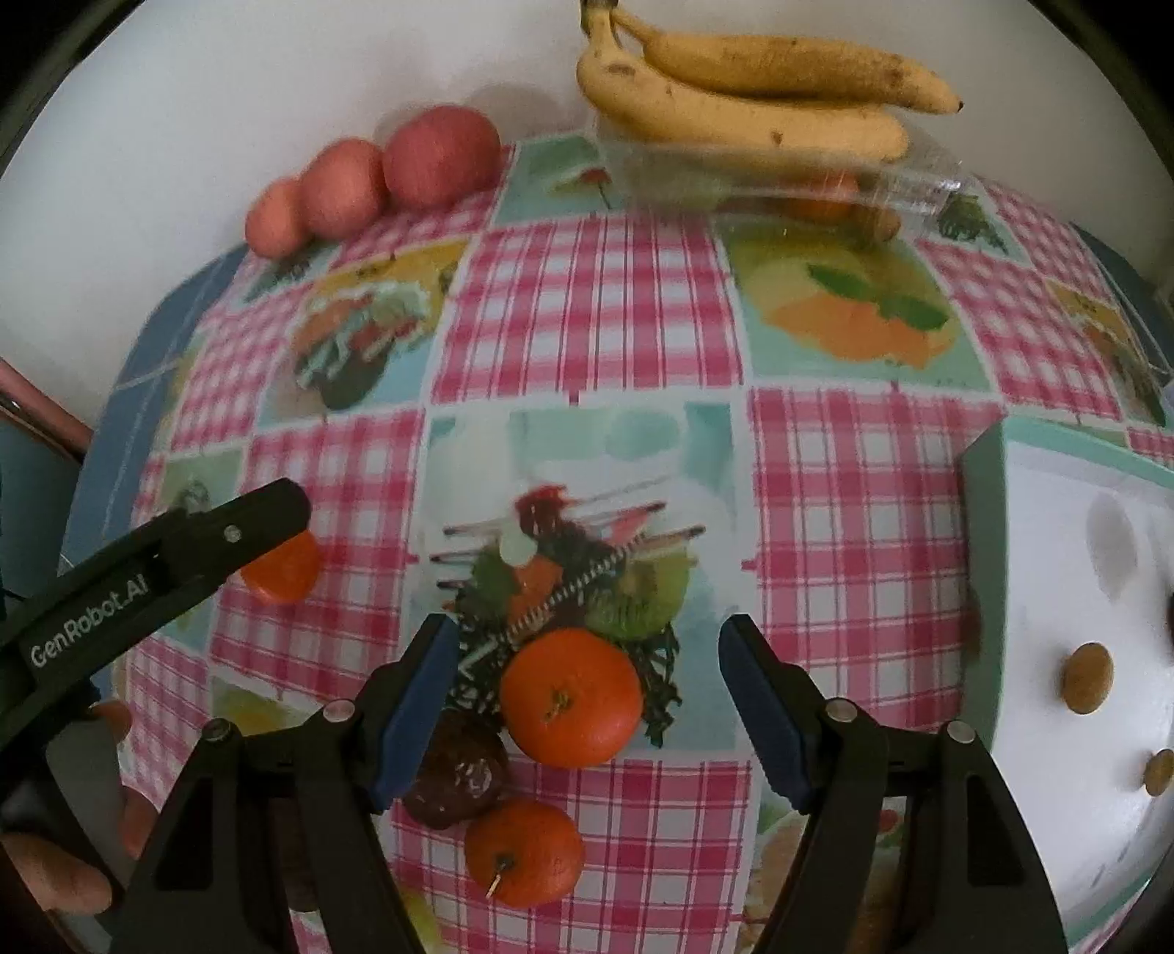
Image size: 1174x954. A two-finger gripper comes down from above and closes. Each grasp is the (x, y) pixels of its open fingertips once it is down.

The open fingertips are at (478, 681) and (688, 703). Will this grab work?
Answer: Yes

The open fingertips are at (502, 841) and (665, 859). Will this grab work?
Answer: No

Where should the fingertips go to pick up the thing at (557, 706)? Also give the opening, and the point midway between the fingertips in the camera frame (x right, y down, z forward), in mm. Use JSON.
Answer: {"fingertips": [[529, 609], [631, 782]], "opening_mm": 61, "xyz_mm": [-2, 56, 122]}

